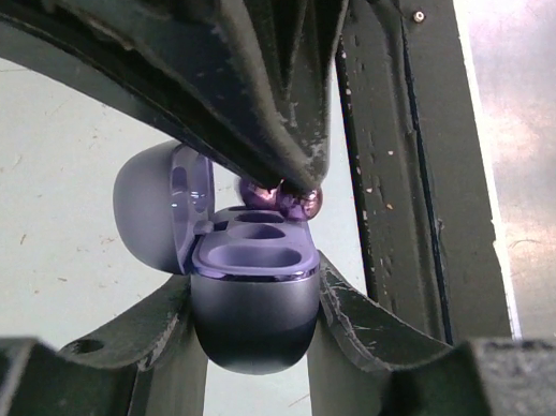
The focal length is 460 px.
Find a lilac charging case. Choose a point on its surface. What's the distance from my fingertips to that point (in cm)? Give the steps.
Where the fingertips would meet: pixel (261, 262), depth: about 14.9 cm
Lilac charging case: pixel (245, 253), depth: about 9.7 cm
Ahead = object depth - fingertip depth = 9.7 - 14.9 = -5.2 cm
Right of the fingertips: about -0.3 cm
Down from the fingertips: about -0.8 cm
Distance = sqrt(ahead^2 + right^2 + down^2) = sqrt((-5.2)^2 + (-0.3)^2 + (-0.8)^2) = 5.3 cm
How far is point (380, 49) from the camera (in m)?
0.395
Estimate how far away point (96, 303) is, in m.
0.310
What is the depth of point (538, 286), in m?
0.395
